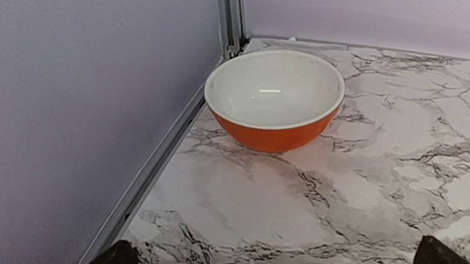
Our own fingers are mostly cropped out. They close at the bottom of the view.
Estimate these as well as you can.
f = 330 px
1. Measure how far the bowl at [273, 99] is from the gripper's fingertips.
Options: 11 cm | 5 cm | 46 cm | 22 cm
22 cm
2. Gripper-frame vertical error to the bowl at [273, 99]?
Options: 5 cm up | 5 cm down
5 cm down
